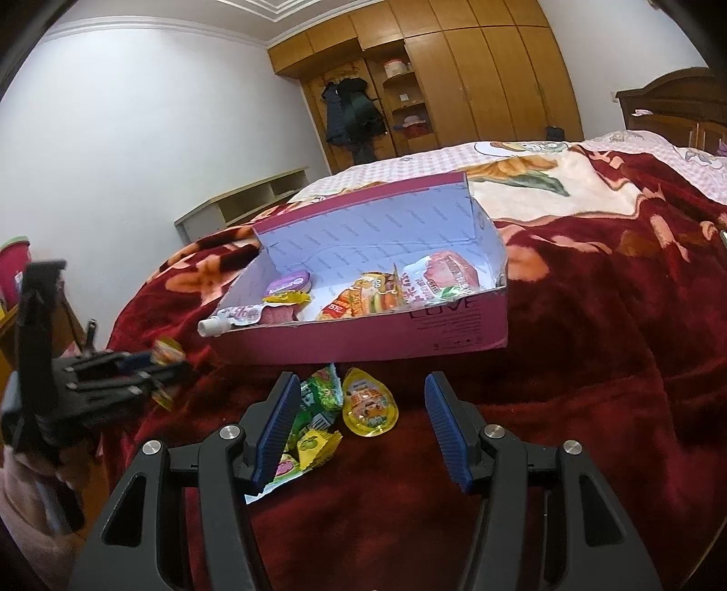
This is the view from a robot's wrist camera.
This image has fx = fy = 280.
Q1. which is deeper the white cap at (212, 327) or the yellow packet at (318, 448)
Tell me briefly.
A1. That's the white cap.

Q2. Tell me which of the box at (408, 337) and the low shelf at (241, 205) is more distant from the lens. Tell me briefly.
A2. The low shelf, by depth.

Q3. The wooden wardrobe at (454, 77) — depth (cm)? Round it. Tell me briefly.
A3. It's about 191 centimeters away.

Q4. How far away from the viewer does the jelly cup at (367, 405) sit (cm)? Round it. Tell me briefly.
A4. Maybe 18 centimeters.

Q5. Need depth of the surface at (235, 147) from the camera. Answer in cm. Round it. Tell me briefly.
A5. The camera is 181 centimeters from the surface at (235, 147).

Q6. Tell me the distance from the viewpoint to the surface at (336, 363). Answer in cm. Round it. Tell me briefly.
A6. I'd estimate 22 centimeters.

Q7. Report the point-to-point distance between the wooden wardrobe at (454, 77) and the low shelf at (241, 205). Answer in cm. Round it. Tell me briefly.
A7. Estimated: 227 centimeters.

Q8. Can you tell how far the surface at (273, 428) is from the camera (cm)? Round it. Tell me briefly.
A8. 8 centimeters or so.

